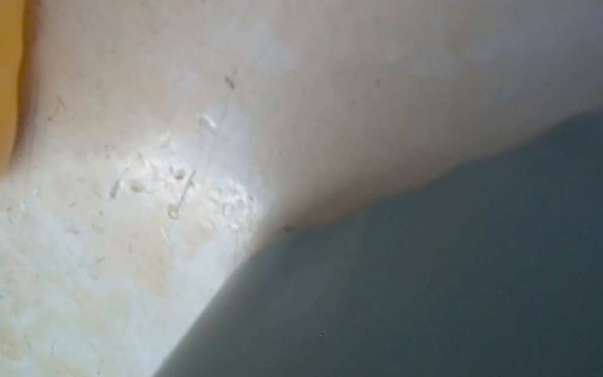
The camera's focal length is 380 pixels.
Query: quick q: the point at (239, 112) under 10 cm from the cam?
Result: Yes
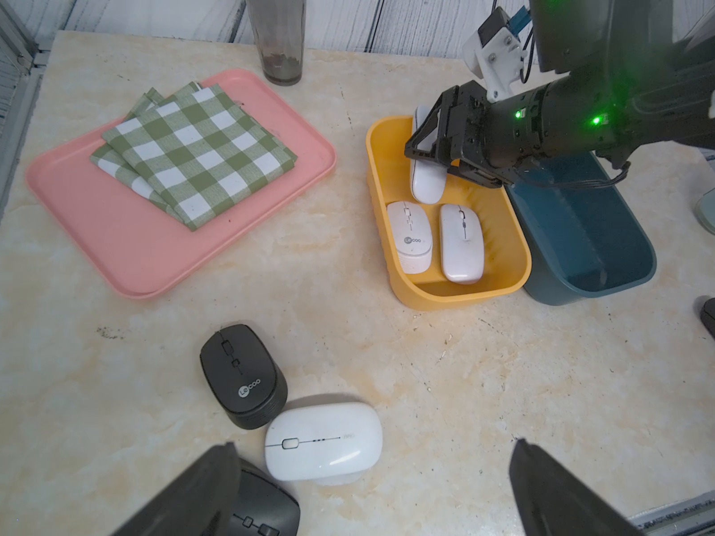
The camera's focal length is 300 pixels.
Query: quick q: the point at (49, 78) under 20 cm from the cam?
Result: No
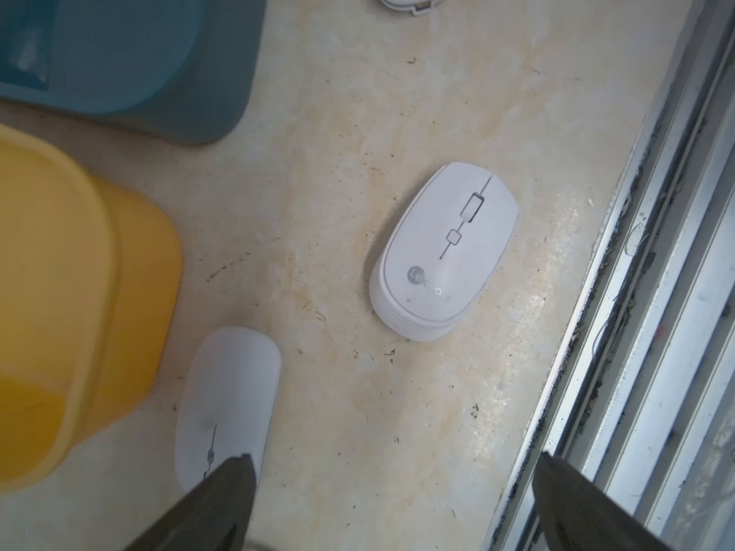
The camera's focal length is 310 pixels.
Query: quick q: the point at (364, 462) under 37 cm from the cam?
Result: Yes
